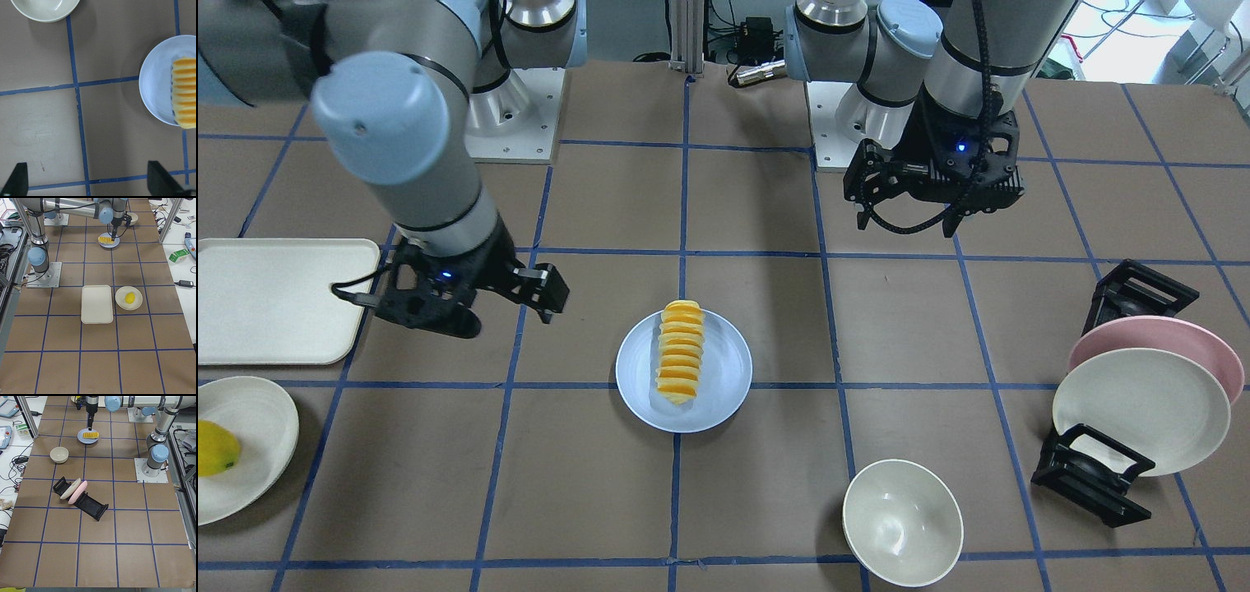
Q1. Compute the lateral displacement of the bread seen at 188,97 from the center of the fingertips. Use centimeters.
A1. right by 22.7

